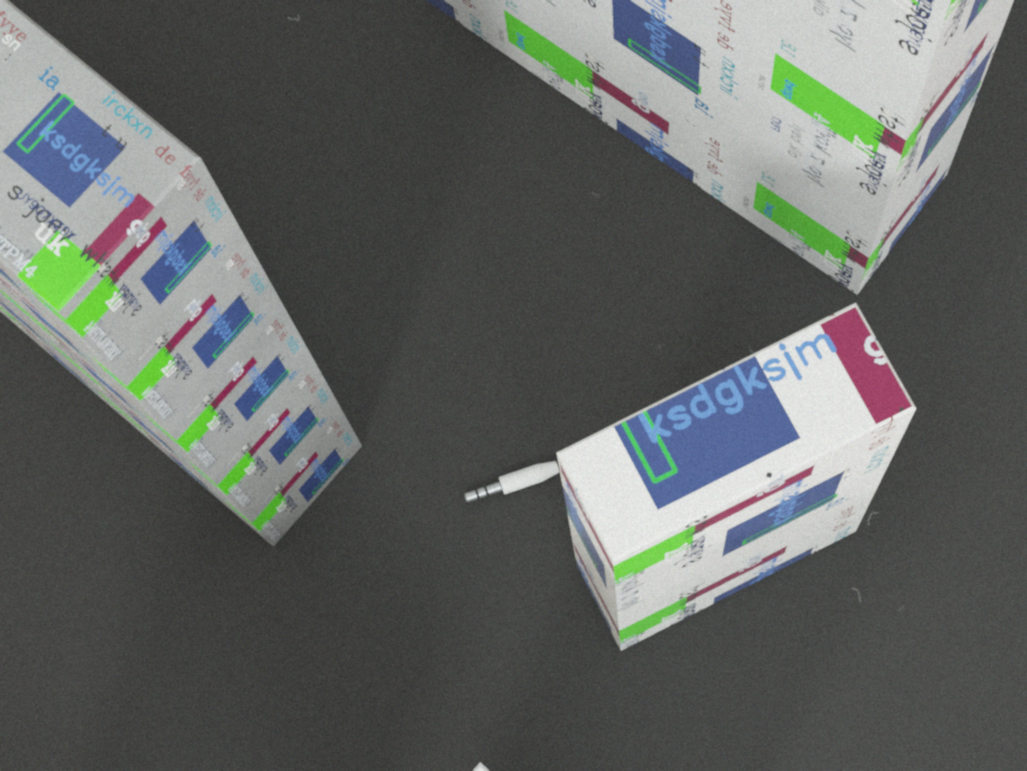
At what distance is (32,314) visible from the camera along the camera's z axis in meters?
0.625

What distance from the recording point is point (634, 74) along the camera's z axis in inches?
29.65

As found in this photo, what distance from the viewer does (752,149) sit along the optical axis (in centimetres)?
73.9

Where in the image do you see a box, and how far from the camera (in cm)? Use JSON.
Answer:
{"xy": [733, 475], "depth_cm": 59.8}

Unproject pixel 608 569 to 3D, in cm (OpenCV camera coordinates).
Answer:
(2.8, 5.3, 62.6)

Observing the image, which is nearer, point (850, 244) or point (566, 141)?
point (850, 244)

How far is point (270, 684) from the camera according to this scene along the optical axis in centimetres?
77.4

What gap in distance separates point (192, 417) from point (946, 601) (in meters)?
0.294

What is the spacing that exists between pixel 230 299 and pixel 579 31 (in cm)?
22.0

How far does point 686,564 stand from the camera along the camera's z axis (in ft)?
2.166

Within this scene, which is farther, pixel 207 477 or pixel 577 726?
pixel 577 726

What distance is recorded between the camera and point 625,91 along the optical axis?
77.5 cm

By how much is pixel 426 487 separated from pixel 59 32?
0.234 meters

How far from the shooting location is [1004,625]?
76.4 cm

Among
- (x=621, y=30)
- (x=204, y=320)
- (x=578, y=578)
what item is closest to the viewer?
(x=204, y=320)

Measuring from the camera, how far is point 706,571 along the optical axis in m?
0.694

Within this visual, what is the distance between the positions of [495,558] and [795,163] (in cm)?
17.9

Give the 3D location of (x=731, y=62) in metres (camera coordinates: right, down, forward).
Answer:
(0.069, -0.102, 0.685)
